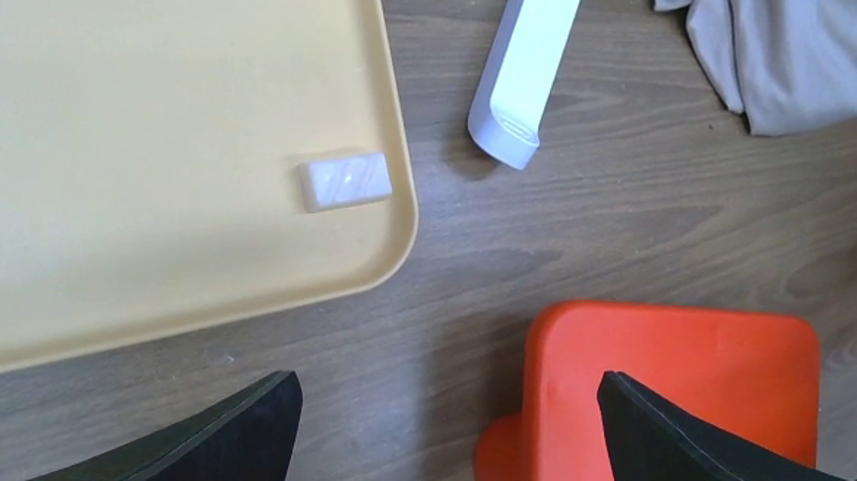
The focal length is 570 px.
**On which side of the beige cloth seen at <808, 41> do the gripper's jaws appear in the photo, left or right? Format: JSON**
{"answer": "left"}

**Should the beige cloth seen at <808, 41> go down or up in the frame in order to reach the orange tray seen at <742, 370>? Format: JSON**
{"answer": "down"}

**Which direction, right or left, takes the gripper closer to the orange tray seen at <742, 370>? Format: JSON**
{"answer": "right"}

